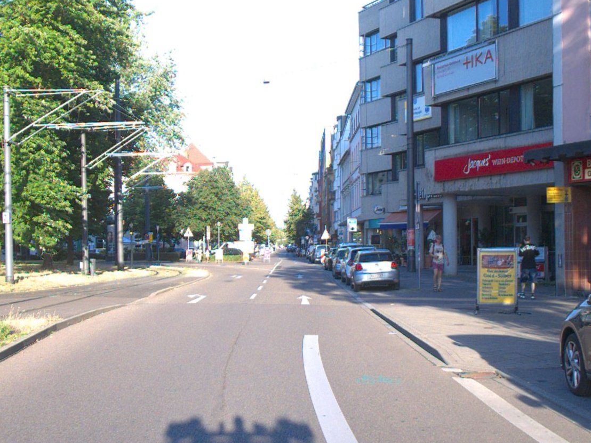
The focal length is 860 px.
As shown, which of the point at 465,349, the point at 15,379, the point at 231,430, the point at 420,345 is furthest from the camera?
the point at 420,345

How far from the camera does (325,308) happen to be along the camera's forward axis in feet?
73.3

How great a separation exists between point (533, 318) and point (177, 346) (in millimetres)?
8435

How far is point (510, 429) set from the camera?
294 inches

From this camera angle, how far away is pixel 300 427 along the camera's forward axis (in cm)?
740

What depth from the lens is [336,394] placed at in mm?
9183

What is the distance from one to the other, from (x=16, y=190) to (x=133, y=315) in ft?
51.9

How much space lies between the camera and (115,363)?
1130 centimetres

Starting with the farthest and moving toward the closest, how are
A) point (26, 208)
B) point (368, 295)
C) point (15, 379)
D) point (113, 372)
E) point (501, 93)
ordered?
1. point (501, 93)
2. point (26, 208)
3. point (368, 295)
4. point (113, 372)
5. point (15, 379)

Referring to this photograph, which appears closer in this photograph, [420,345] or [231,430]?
[231,430]

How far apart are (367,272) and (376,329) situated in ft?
48.0

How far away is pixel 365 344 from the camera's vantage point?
14.0 meters

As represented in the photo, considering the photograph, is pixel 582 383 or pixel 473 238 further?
pixel 473 238

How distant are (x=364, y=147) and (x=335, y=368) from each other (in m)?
67.7

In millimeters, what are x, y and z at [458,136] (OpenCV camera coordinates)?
(7386, -3676, 39740)

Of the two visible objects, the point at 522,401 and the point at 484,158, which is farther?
the point at 484,158

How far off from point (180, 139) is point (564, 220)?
175 feet

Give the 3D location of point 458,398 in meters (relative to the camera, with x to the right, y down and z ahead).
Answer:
(1.68, 1.75, 9.00)

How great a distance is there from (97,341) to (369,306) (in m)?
10.8

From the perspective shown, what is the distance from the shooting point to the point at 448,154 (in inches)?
1527

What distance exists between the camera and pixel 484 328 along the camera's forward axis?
1661 centimetres

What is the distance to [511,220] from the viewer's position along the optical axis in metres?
53.3

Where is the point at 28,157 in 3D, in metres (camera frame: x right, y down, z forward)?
(-10.86, -2.49, 34.38)
